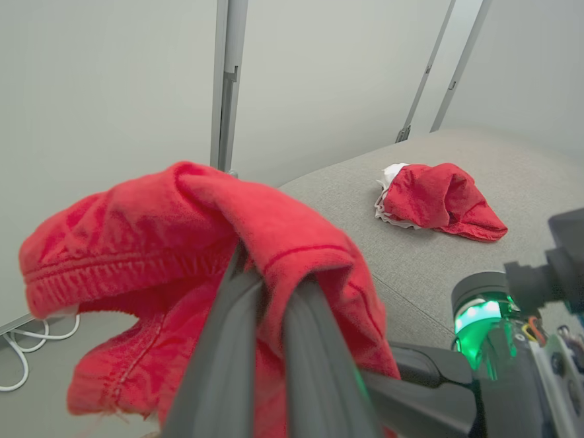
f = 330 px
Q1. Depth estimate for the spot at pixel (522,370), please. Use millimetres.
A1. 124

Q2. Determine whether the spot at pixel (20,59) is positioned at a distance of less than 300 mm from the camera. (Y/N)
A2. N

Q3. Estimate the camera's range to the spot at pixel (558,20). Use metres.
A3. 1.056

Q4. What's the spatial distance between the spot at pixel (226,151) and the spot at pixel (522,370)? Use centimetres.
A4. 73.7

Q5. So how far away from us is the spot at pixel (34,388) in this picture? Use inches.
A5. 21.7

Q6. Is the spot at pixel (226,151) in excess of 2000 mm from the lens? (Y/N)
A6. N

